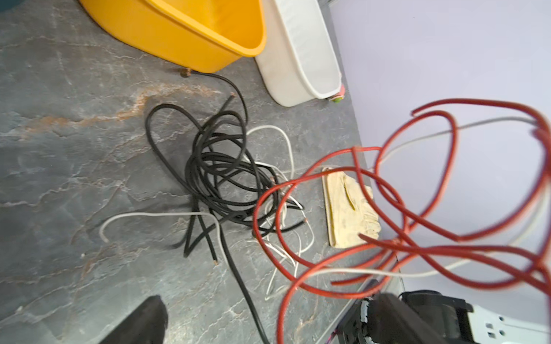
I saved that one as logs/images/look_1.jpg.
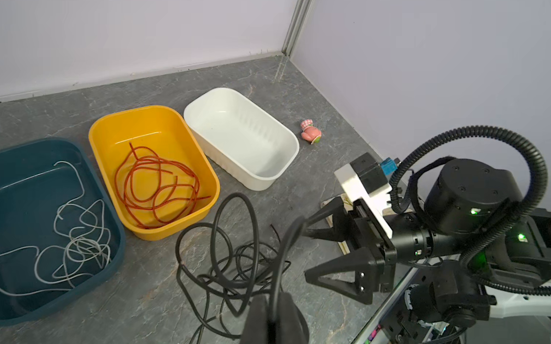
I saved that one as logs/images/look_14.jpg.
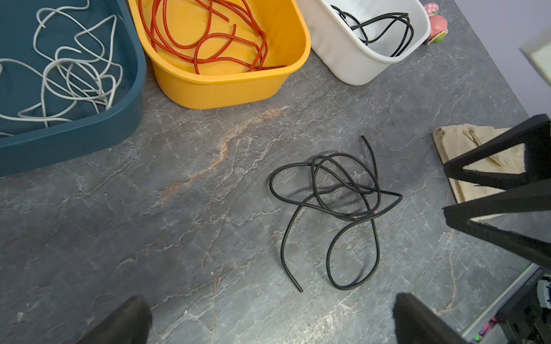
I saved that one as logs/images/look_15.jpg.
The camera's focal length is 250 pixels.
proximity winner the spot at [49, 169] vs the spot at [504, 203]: the spot at [504, 203]
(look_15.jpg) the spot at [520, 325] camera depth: 31.2 centimetres
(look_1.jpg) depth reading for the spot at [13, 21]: 14.5 centimetres
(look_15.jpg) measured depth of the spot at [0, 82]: 20.2 centimetres
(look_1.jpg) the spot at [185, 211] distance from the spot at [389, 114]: 63.9 centimetres
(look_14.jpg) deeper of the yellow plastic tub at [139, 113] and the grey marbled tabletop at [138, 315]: the yellow plastic tub
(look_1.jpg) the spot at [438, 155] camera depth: 63.5 centimetres
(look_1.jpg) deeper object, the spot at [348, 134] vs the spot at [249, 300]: the spot at [348, 134]
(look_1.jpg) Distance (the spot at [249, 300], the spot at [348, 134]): 47.0 centimetres
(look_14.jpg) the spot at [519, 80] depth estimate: 51.8 centimetres
